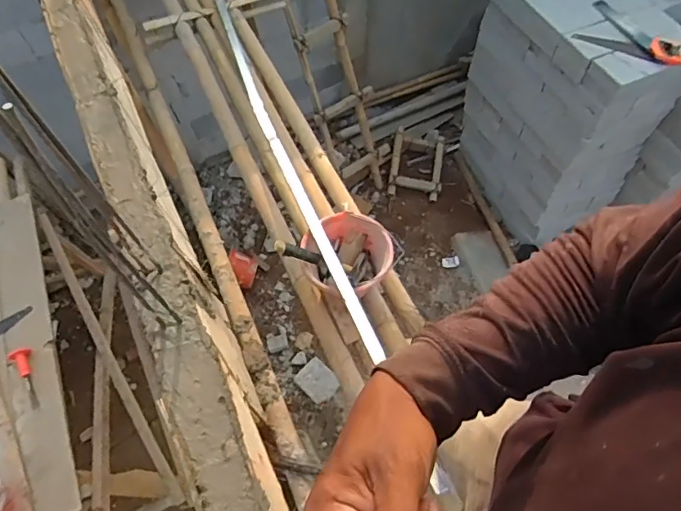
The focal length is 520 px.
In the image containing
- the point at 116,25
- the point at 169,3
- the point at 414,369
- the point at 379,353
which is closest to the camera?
the point at 414,369

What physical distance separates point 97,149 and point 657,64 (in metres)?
2.364

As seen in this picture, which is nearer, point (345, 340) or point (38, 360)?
point (345, 340)

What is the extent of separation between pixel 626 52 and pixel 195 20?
1.920 meters

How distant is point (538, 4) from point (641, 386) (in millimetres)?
2692

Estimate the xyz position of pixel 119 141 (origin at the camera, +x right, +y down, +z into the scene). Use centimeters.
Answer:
(-47.2, -24.4, 109.9)

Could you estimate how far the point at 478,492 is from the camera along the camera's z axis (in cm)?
61.3

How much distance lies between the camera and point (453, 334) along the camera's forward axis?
14.15 inches

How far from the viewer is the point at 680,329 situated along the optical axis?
25.3cm

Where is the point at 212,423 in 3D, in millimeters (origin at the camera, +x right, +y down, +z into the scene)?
(-199, 261, 800)

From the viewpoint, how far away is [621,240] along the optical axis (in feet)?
1.187

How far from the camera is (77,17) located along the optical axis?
1.318 metres

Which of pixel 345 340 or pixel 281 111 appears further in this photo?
pixel 281 111

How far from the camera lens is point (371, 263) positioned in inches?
59.73

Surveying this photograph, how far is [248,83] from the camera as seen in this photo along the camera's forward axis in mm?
1829

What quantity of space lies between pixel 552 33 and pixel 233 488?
2522 mm

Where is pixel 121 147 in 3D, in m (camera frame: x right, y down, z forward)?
(-0.464, -0.228, 1.091)

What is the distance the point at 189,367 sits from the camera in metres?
0.843

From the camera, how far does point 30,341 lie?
6.667 feet

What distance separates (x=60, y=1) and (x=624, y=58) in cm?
226.3

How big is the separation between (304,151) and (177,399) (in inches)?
45.50

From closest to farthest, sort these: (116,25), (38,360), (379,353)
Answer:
(379,353)
(38,360)
(116,25)

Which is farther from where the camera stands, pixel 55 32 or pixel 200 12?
pixel 200 12
